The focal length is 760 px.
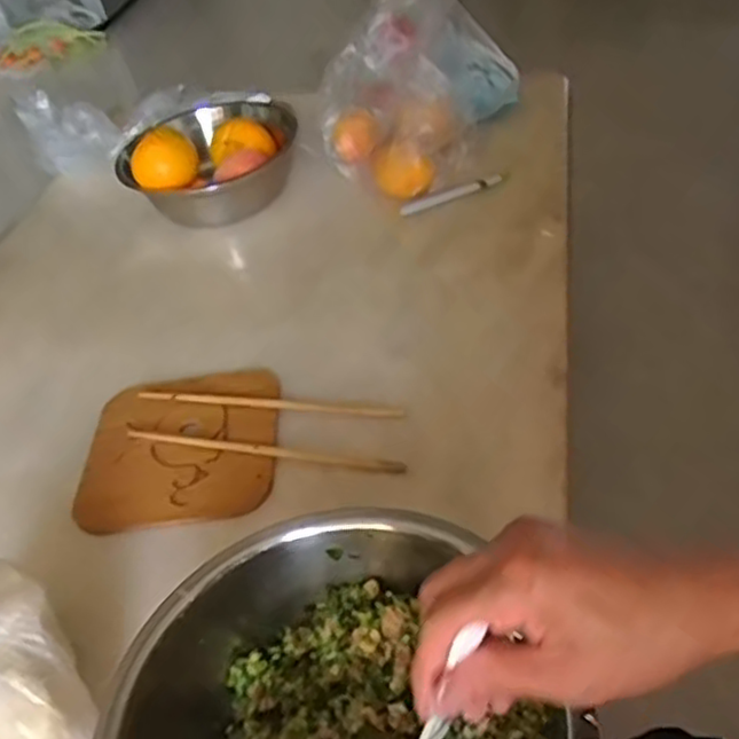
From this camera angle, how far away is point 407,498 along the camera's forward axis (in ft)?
1.865

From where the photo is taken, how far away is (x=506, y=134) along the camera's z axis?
0.975 meters

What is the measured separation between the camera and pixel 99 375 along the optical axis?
760mm

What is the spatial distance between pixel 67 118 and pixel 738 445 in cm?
101.1

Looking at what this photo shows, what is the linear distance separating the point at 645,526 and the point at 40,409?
74.5 cm

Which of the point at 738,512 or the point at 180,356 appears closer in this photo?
the point at 180,356

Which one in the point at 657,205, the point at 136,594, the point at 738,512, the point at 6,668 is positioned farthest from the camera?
the point at 657,205

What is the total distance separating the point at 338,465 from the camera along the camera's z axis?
59.3 centimetres

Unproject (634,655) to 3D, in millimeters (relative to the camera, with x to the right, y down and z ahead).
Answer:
(97, 105, 275)

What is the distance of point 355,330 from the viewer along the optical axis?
71.6 cm

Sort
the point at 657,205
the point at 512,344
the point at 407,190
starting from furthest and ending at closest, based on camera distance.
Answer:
the point at 657,205
the point at 407,190
the point at 512,344

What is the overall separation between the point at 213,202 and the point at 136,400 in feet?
0.972

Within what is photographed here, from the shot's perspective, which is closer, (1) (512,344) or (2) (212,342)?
(1) (512,344)

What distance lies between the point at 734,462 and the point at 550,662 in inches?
33.28

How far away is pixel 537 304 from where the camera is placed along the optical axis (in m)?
0.715

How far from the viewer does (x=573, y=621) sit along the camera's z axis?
0.909ft

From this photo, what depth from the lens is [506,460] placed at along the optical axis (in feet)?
1.906

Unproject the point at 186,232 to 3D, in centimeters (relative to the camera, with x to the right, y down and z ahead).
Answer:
(-22.2, -16.6, 92.9)

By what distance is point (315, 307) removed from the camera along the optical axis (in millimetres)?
757

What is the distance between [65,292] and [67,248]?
3.25 inches

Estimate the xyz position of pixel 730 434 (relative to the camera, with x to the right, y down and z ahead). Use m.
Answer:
(0.497, 0.090, 1.037)

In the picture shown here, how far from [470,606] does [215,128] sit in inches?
31.61

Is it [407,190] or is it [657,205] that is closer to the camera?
[407,190]
